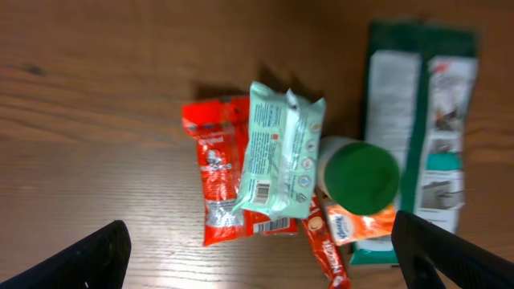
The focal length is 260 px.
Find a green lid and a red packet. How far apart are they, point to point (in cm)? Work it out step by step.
Green lid: pixel (361, 171), depth ~ 23.3 cm
Red packet: pixel (325, 252), depth ~ 32.3 cm
Gap across the image ~ 11.1 cm
Depth gap = 32.3 - 23.3 = 9.0 cm
Distance = sqrt(gap across the image**2 + depth gap**2) = sqrt(11.1**2 + 9.0**2) = 14.3 cm
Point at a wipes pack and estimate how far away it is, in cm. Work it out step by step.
Position in the image: (286, 117)
Edges: (271, 216), (289, 90)
Size in pixels = sqrt((289 - 271)**2 + (216 - 90)**2) = 127 px
Actual size ~ 13.0 cm
Depth = focal length * actual size / size in pixels = 260 * 13.0 / 127 = 26.6 cm
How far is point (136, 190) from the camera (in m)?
0.297
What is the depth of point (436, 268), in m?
0.074
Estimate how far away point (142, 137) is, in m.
0.289
